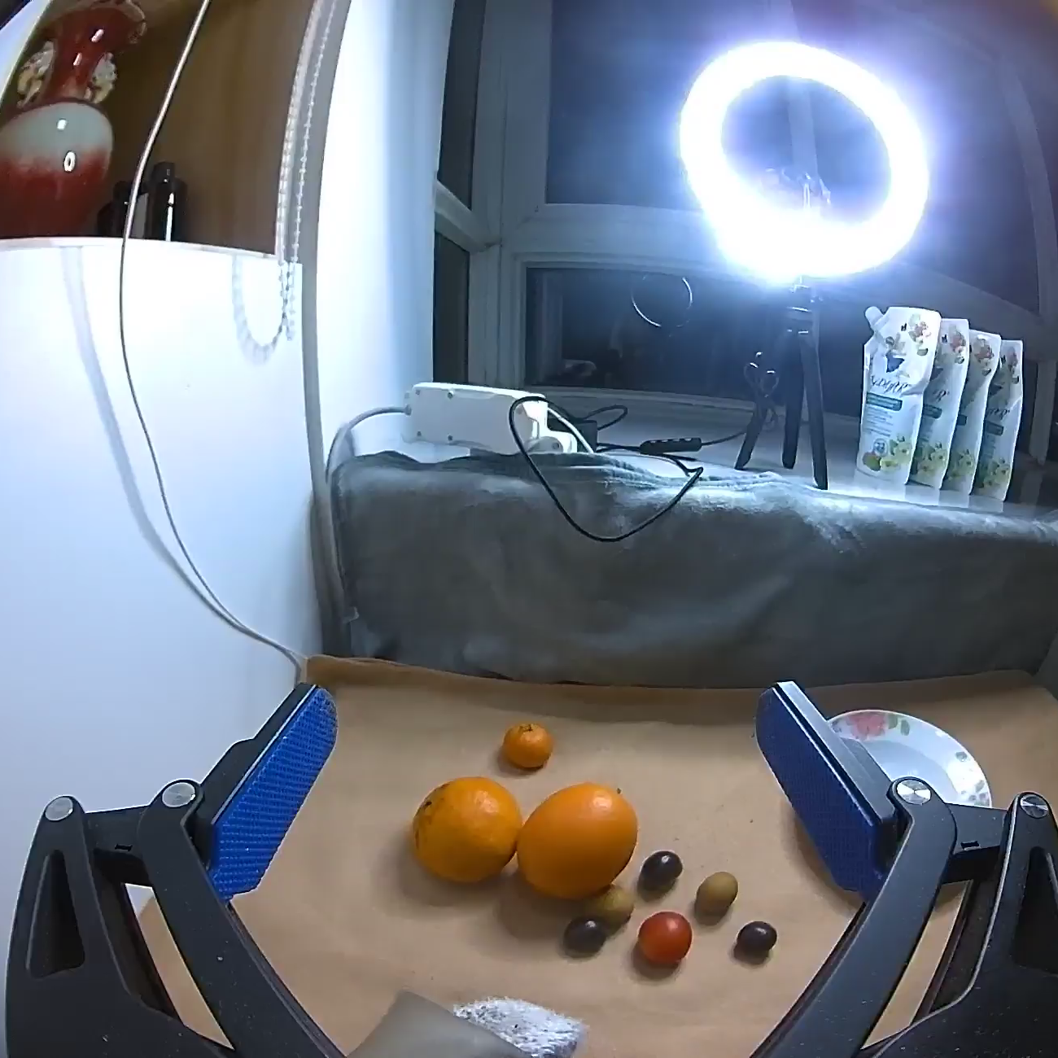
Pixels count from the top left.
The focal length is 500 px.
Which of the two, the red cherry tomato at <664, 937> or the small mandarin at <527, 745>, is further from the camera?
the small mandarin
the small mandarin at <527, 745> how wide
1.6 inches
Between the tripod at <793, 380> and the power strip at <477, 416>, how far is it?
12.5 inches
